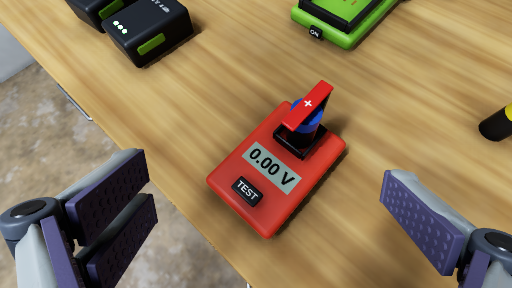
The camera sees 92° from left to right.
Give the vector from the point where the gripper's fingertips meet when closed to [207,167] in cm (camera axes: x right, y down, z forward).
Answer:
(-6.8, 0.9, 19.3)

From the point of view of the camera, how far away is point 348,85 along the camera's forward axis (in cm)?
37.1

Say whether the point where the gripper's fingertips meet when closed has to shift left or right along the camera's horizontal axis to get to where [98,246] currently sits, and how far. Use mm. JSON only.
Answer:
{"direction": "left", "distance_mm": 67}

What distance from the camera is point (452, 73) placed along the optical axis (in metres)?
0.373

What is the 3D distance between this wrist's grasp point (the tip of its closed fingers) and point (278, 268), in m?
0.182

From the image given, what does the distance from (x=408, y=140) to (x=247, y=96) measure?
228mm

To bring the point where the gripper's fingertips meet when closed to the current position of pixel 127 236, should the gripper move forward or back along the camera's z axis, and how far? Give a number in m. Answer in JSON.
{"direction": "back", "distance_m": 0.021}

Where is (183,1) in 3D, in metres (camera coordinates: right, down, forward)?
(-0.135, -0.265, 0.463)

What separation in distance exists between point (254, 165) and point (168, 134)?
0.452 feet

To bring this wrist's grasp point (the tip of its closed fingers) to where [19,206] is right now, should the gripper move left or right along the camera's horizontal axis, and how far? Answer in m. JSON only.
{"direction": "left", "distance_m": 0.078}

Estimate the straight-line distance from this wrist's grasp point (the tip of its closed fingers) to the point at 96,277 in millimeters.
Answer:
79

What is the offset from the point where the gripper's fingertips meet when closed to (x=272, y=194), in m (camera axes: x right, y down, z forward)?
(0.014, 0.034, 0.145)

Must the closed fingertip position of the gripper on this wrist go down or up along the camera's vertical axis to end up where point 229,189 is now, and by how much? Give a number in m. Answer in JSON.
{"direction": "down", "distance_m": 0.029}

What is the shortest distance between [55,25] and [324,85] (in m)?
0.497

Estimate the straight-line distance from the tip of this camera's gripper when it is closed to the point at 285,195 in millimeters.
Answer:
151

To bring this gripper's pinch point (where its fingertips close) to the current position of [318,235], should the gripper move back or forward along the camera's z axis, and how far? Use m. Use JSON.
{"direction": "forward", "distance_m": 0.154}

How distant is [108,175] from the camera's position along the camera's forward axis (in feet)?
0.323

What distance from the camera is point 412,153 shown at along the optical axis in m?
0.322

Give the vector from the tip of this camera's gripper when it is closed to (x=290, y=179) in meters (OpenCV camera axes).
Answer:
(0.034, 0.018, 0.151)

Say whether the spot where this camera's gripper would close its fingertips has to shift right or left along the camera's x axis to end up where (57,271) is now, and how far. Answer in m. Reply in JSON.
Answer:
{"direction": "left", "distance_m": 0.049}
